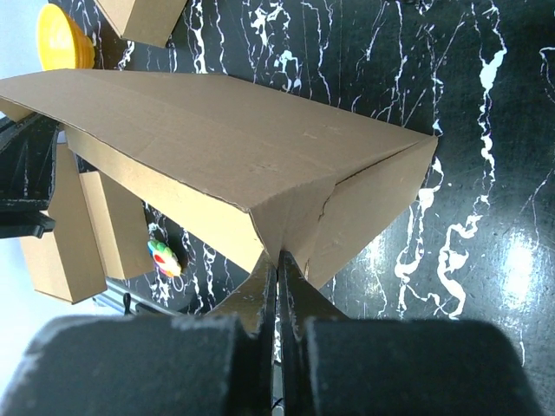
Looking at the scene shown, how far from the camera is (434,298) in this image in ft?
1.05

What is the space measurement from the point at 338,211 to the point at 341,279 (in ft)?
0.74

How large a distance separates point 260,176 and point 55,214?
1.731 ft

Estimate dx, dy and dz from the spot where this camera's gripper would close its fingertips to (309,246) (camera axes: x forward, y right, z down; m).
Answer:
(0.006, 0.015, -0.004)

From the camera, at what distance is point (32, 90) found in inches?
8.98

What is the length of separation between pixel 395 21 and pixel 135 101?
221mm

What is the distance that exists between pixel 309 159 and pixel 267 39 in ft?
0.85

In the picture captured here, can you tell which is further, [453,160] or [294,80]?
[294,80]

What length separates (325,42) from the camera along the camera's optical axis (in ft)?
1.06

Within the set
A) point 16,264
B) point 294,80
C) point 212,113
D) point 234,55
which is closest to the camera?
point 212,113

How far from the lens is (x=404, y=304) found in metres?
0.34

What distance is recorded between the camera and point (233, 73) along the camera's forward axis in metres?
0.40

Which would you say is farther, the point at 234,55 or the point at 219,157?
the point at 234,55

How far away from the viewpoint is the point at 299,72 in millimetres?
348

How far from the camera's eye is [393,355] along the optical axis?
1.23 inches

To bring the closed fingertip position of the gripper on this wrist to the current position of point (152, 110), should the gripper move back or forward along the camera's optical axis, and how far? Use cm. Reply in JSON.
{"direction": "forward", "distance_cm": 5.7}

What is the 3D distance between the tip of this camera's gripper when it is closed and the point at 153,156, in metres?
0.07

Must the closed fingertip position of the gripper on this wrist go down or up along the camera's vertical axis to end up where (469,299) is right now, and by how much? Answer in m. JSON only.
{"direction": "down", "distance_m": 0.059}

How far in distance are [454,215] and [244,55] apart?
0.917 ft

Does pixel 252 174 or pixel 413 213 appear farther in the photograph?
pixel 413 213

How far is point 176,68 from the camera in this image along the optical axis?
0.46 meters

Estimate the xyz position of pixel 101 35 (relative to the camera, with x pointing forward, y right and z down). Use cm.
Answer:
(54.0, -28.8, -28.3)

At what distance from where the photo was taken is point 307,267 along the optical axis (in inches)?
6.36

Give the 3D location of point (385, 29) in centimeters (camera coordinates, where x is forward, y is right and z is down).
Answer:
(29.1, 9.0, -15.7)

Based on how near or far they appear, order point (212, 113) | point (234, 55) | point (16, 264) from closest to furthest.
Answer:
1. point (212, 113)
2. point (234, 55)
3. point (16, 264)

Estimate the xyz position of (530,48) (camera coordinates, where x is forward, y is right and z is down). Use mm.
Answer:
(237, 176, -115)
